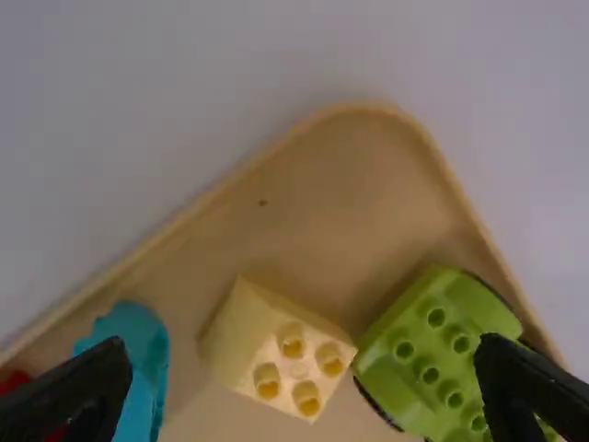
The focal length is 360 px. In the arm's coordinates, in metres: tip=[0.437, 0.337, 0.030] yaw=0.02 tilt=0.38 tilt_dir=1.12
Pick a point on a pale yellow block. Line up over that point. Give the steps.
Pale yellow block: at (277, 350)
Going straight down, the gripper lands at: (288, 313)
Offset right in the picture ≈ -0.004 m
Offset up in the picture ≈ -0.013 m
Picture right, in the arm's axes = (cos(yaw), sin(yaw)) = (cos(0.02), sin(0.02)) = (1.000, 0.020)
Picture up, in the arm's axes = (-sin(yaw), cos(yaw)) = (-0.020, 1.000)
Move = offset right · picture right + offset up · picture up = -0.004 · (1.000, 0.020) + (-0.013) · (-0.020, 1.000) = (-0.004, -0.013) m
Target = tip + move = (0.437, 0.337) + (-0.004, -0.013) = (0.433, 0.324) m
Length of the move = √((-0.004)² + (-0.013)²) = 0.014 m
Lined up before the move (within 0.02 m)? 0.014 < 0.02, so yes
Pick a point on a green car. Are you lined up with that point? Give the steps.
Green car: at (433, 345)
Going straight down, the gripper lands at: (288, 313)
Offset right in the picture ≈ 0.054 m
Offset up in the picture ≈ -0.015 m
Picture right, in the arm's axes = (cos(yaw), sin(yaw)) = (cos(0.02), sin(0.02)) = (1.000, 0.020)
Picture up, in the arm's axes = (-sin(yaw), cos(yaw)) = (-0.020, 1.000)
Move = offset right · picture right + offset up · picture up = 0.054 · (1.000, 0.020) + (-0.015) · (-0.020, 1.000) = (0.054, -0.014) m
Target = tip + move = (0.437, 0.337) + (0.054, -0.014) = (0.491, 0.323) m
Length of the move = √(0.054² + (-0.014)²) = 0.056 m
Lined up (within 0.02 m)? 0.056 ≥ 0.02, so no
